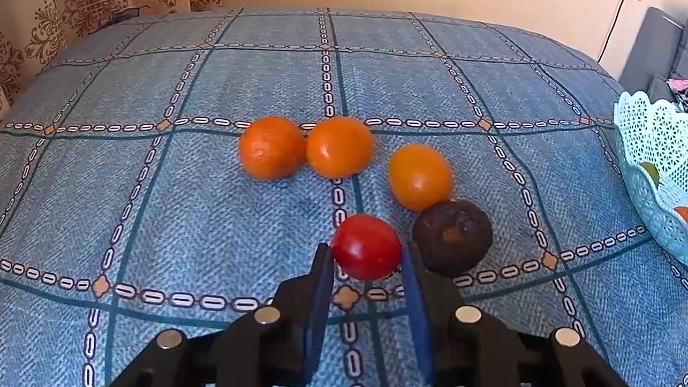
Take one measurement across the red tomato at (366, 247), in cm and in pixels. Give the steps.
Real size ≈ 2.4 cm
Edge pixels: (352, 277), (381, 220)
Size in pixels = √((381 − 352)² + (277 − 220)²) = 64 px
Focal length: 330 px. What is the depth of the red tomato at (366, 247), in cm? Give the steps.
Depth = focal length × real size / size in pixels = 330 × 2.4 / 64 = 12.4 cm
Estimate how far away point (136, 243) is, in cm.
14.0
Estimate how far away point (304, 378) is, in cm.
6.5
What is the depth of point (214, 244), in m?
0.15
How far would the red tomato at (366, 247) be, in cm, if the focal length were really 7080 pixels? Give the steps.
Depth = focal length × real size / size in pixels = 7080 × 2.4 / 64 = 265.5 cm
